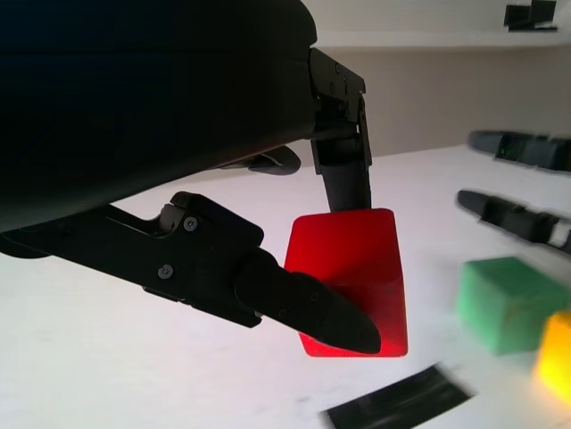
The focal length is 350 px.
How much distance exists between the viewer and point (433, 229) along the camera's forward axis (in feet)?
1.15

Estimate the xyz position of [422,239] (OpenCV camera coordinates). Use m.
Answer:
(0.131, 0.026, 0.333)

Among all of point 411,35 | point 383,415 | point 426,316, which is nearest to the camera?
point 383,415

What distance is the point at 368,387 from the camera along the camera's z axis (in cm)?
20.1

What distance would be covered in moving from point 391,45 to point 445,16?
0.13 meters

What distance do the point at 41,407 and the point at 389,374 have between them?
7.99 inches

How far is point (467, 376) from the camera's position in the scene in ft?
0.68

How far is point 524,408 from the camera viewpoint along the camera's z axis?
0.620ft

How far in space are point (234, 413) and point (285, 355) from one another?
0.05 meters

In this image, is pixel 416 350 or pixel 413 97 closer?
pixel 416 350

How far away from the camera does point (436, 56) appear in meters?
0.61

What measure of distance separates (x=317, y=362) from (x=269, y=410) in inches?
1.62

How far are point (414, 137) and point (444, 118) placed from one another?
7.5 centimetres

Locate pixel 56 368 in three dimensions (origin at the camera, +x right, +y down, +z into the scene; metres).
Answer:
(-0.145, 0.100, 0.220)

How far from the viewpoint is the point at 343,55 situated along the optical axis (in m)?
0.55

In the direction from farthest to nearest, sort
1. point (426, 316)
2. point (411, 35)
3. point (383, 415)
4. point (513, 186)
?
point (411, 35)
point (513, 186)
point (426, 316)
point (383, 415)

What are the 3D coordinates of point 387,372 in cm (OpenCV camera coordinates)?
(6.2, 9.7, 21.0)

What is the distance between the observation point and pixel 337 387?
0.20 metres

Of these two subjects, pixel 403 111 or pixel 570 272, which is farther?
pixel 403 111

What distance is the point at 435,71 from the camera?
2.031 ft

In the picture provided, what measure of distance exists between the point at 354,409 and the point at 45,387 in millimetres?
184

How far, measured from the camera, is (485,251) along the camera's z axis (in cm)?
31.7
